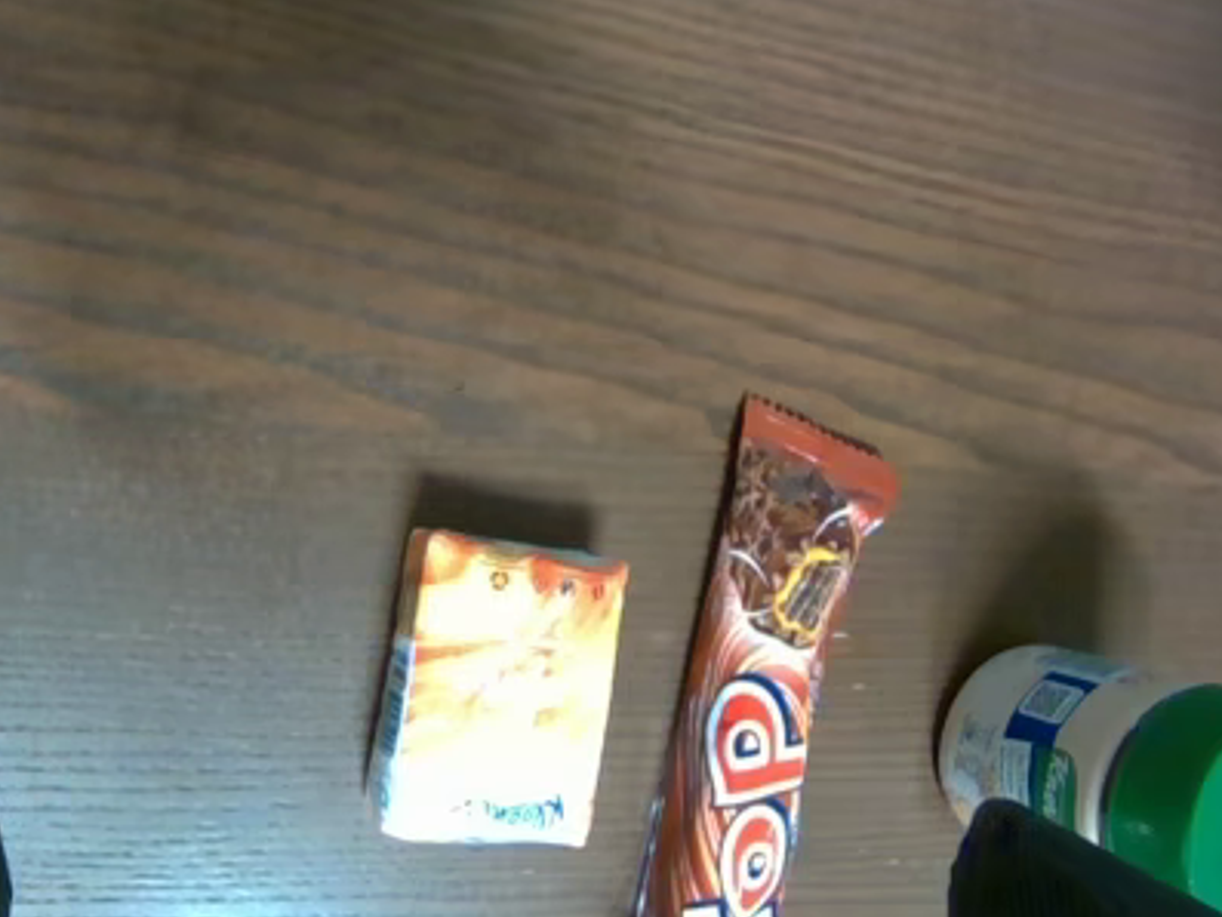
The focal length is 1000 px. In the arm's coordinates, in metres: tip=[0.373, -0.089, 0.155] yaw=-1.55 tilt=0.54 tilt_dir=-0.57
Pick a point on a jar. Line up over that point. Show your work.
Jar: pixel (1208, 776)
Where the gripper would land: (262, 623)
Gap right in the picture ≈ 0.210 m
Gap up in the picture ≈ -0.033 m
Picture right, in the arm's axes = (cos(yaw), sin(yaw)) = (cos(-1.55), sin(-1.55)) = (0.021, -1.000)
Picture up, in the arm's axes = (-sin(yaw), cos(yaw)) = (1.000, 0.021)
Move = gap right × picture right + gap up × picture up = 0.210 × (0.021, -1.000) + (-0.033) × (1.000, 0.021) = (-0.029, -0.211) m
Goal = tip + move = (0.373, -0.089) + (-0.029, -0.211) = (0.344, -0.300) m
Length of the move = √((-0.029)² + (-0.211)²) = 0.213 m
Lined up to begin with (within 0.02 m)? 0.213 ≥ 0.02, so no
